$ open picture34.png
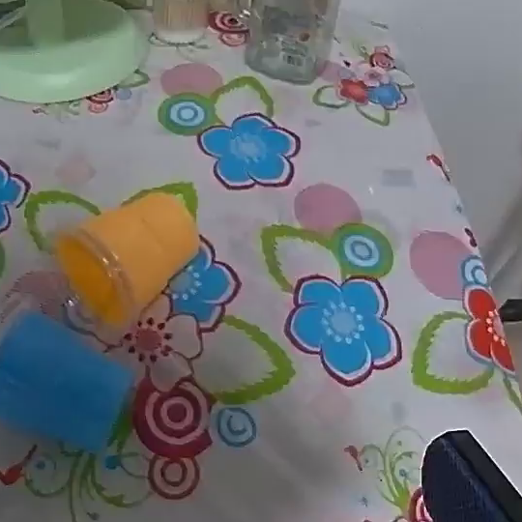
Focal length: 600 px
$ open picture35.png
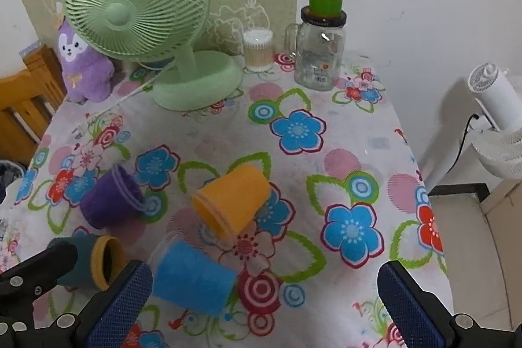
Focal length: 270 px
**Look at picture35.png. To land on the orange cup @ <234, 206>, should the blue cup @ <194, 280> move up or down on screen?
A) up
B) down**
A)

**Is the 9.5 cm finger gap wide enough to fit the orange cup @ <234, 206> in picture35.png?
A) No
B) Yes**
B)

